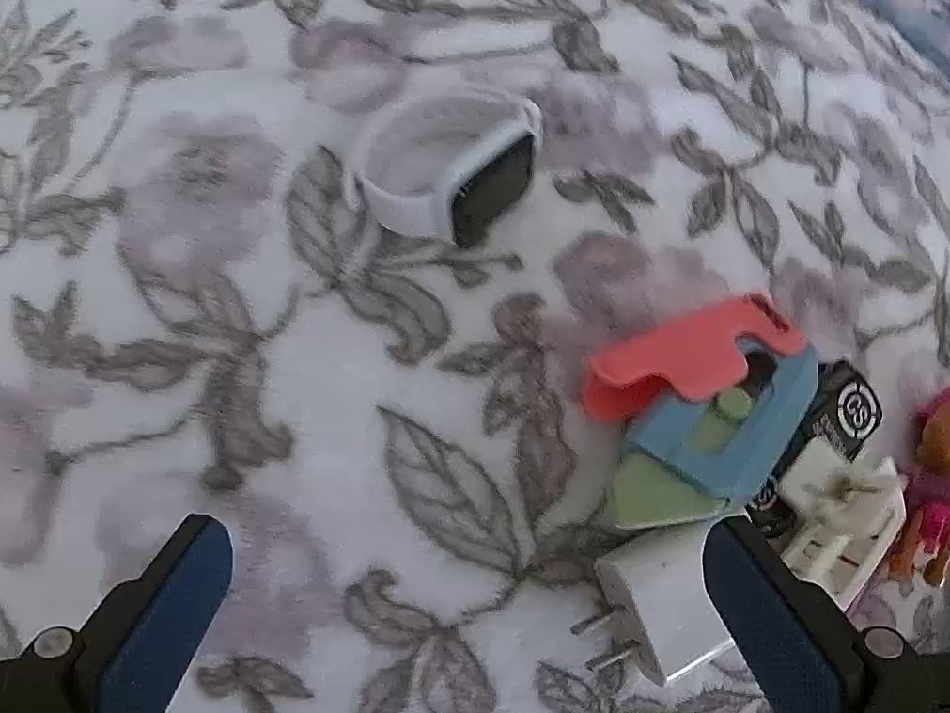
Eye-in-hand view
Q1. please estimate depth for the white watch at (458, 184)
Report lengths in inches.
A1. The distance between the lens and the white watch at (458, 184) is 6.1 in.

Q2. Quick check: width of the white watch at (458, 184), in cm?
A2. A grasp on the white watch at (458, 184) requires a jaw opening of about 5.7 cm.

